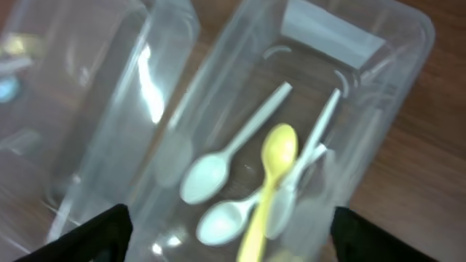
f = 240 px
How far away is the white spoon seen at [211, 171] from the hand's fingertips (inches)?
6.3 in.
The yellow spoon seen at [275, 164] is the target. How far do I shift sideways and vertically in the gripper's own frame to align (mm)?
Right 45 mm, down 62 mm.
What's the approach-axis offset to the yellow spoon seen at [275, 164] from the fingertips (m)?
0.135 m.
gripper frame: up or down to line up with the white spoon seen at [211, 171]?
Down.
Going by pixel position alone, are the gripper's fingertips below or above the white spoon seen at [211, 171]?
Below.
